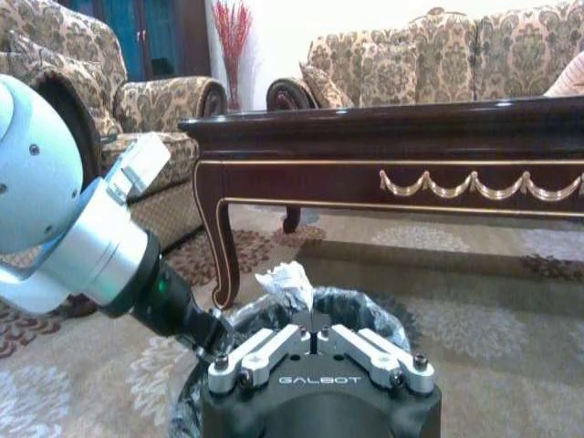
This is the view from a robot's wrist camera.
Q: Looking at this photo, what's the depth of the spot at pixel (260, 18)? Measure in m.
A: around 2.838 m
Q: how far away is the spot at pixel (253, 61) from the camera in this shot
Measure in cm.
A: around 294.5 cm
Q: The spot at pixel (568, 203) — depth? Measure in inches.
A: around 26.5 in
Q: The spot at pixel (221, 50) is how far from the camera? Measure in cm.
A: around 302.9 cm
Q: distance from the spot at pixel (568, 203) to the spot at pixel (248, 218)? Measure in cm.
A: around 156.4 cm
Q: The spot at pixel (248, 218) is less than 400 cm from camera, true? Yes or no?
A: yes
